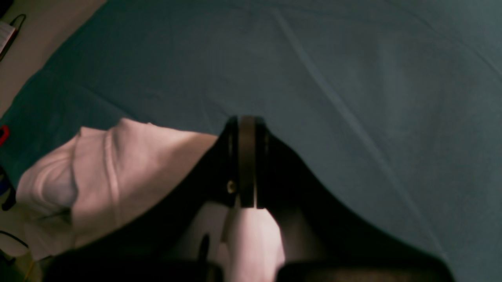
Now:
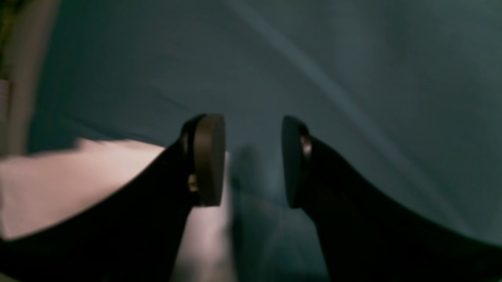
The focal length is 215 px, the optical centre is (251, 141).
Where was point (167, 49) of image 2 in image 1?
[236, 70]
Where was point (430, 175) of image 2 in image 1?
[438, 226]
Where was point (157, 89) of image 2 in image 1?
[215, 98]
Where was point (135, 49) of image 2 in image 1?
[201, 57]
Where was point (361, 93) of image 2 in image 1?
[399, 158]
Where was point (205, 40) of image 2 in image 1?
[277, 78]
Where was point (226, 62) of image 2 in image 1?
[294, 101]
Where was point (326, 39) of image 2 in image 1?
[379, 115]
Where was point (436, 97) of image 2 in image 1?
[448, 177]
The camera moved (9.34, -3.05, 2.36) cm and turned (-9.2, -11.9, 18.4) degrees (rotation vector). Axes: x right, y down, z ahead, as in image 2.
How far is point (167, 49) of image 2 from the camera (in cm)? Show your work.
Same point in image 1: (236, 70)
Lens distortion: small
Without the rotation = (236, 70) rotated by (9.2, 11.9, -18.4) degrees = (252, 32)
Disparity in x = 252 - 167 = 85 px
Pixels from centre = 252 - 251 = 1 px
Depth = (focal length * move right - pixels from centre * move ahead) / disparity = (215 * 9.34 - 1 * 2.36) / 85 = (2008.1 - 2.36) / 85 = 2005.74 / 85 = 23.6 cm
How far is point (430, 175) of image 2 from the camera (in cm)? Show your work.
Same point in image 1: (438, 226)
Lens distortion: small
Without the rotation = (438, 226) rotated by (9.2, 11.9, -18.4) degrees = (544, 121)
Disparity in x = 544 - 430 = 114 px
Pixels from centre = 544 - 251 = 293 px
Depth = (focal length * move right - pixels from centre * move ahead) / disparity = (215 * 9.34 - 293 * 2.36) / 114 = (2008.1 - 691.48) / 114 = 1316.62 / 114 = 11.5 cm
